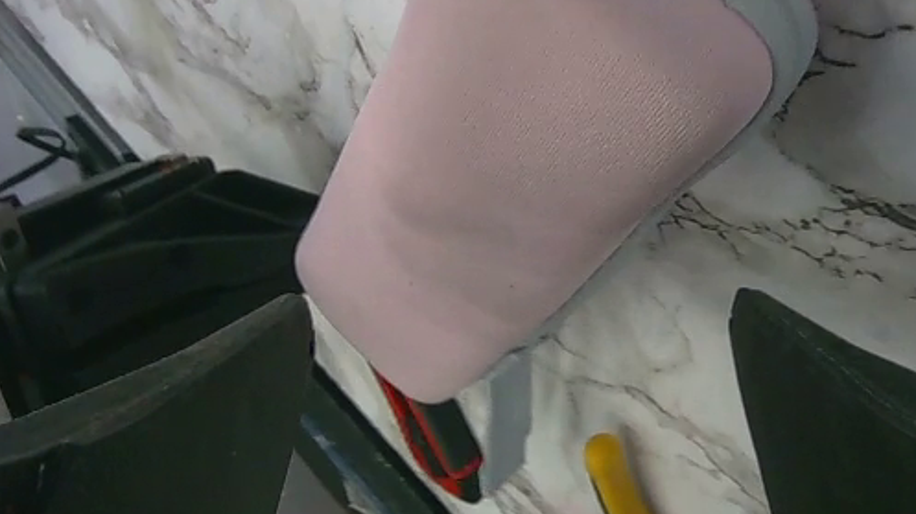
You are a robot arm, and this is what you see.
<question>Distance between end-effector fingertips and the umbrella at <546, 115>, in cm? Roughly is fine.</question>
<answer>4</answer>
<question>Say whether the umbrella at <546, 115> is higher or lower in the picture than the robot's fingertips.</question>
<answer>higher</answer>
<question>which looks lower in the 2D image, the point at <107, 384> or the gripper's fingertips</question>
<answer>the point at <107, 384></answer>
